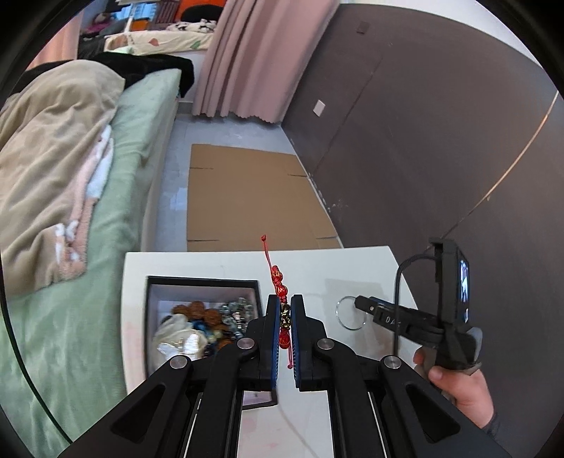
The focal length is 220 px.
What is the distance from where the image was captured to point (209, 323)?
7.49 inches

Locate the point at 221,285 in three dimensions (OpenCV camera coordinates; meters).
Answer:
(-0.056, 0.036, 0.188)

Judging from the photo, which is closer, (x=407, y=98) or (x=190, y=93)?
(x=407, y=98)

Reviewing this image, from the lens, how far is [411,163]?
2.091ft

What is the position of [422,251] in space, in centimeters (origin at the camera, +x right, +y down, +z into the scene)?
(46.7, 2.2, 62.5)

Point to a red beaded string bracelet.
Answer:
[281, 287]

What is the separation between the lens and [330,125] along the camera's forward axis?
1.016 metres

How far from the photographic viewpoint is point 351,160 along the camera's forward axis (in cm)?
91.3

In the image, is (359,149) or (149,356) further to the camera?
(359,149)

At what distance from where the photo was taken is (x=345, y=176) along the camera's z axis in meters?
0.964

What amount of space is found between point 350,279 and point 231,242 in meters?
0.573

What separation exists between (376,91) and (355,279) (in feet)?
2.878

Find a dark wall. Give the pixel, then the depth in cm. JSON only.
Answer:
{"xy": [441, 141], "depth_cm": 51.3}

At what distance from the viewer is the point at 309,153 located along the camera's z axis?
47.98 inches

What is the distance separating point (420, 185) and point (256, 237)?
644 millimetres

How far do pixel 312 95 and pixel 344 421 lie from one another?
148.6 cm

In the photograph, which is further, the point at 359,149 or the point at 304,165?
the point at 304,165

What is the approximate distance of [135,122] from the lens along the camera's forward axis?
1.208ft

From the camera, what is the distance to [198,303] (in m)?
0.194

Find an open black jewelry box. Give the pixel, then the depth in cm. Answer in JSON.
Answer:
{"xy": [197, 282], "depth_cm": 18.0}
